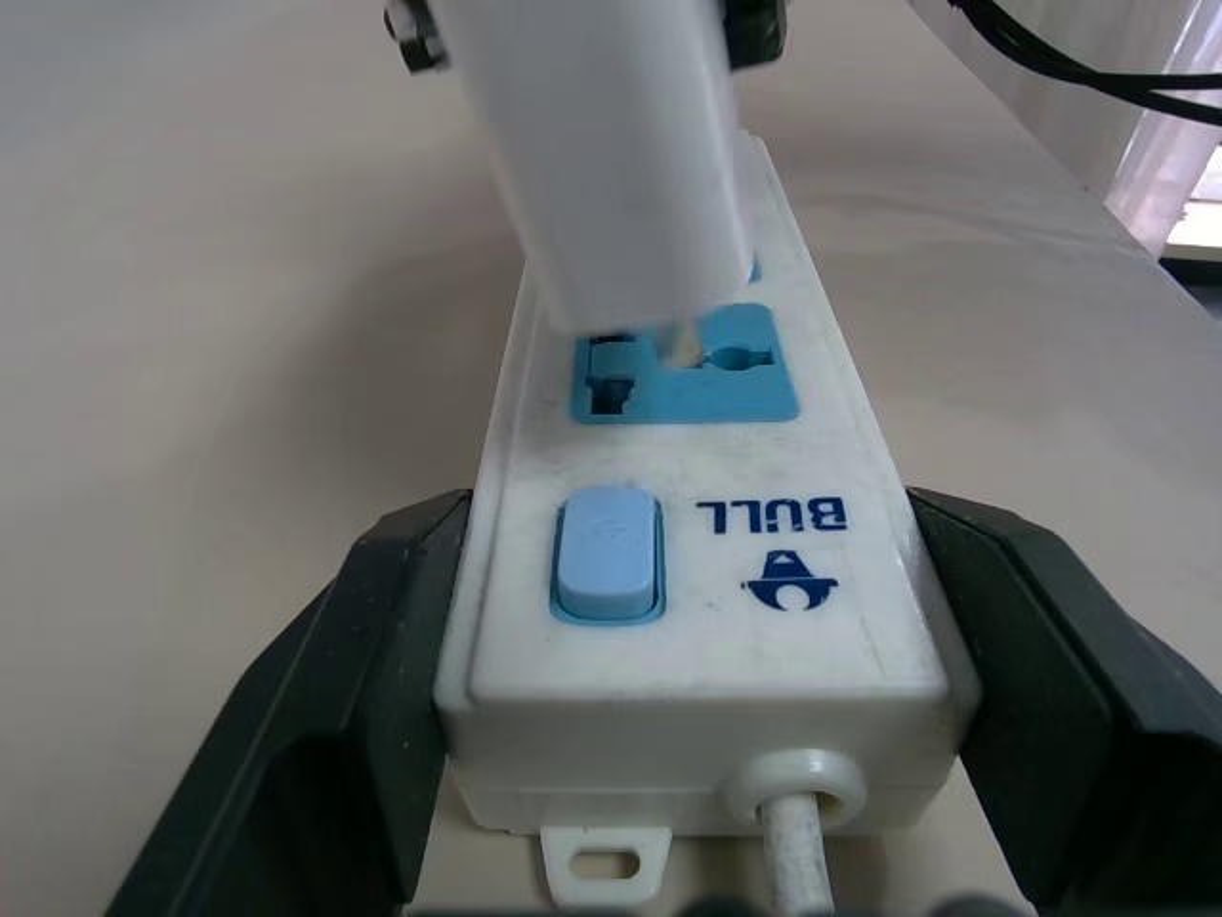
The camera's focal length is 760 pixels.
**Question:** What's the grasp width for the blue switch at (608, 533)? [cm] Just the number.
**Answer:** 1.2

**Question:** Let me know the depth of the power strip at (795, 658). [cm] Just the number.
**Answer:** 7.8

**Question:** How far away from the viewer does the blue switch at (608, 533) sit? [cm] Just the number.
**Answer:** 8.8

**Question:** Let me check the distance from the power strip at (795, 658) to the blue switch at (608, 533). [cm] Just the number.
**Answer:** 2.5

